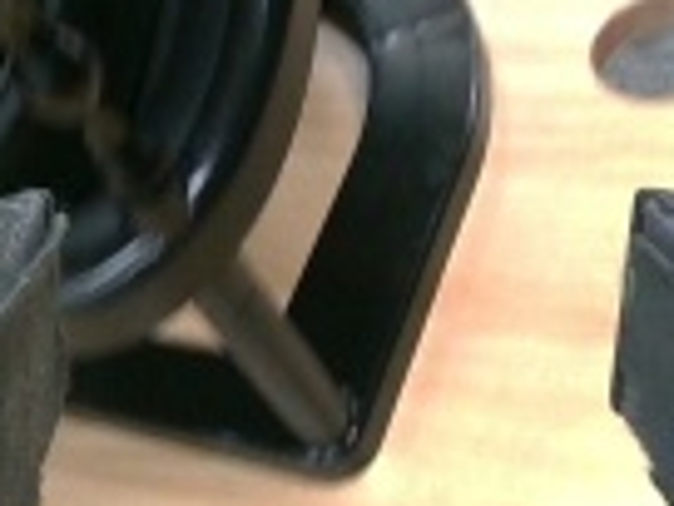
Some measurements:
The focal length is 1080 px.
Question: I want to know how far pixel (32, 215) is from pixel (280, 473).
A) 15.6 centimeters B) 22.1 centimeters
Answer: B)

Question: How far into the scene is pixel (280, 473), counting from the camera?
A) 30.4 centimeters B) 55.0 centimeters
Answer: A)

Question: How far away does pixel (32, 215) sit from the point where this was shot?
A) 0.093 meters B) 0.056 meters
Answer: A)

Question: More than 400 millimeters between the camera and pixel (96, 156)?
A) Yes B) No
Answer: B)

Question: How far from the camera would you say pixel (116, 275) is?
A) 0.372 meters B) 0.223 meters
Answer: B)

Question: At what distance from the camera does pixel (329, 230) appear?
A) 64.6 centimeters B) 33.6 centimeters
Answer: B)

